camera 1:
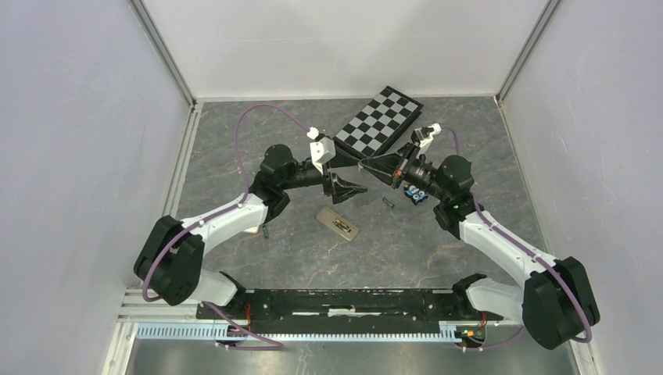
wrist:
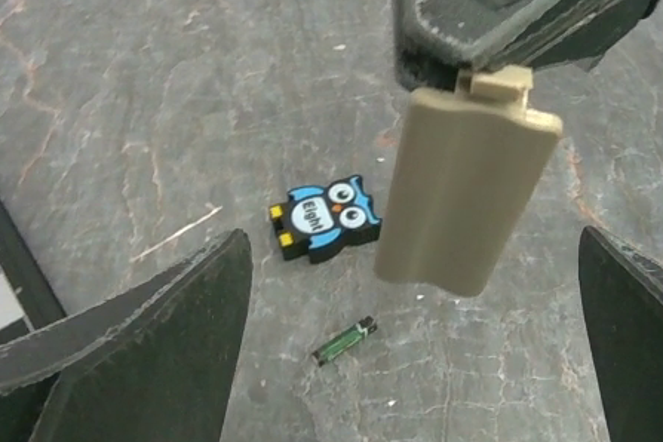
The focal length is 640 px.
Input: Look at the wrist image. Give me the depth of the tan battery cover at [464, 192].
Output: 0.107 metres
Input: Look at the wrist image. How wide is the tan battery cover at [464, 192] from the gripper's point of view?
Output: 0.023 metres
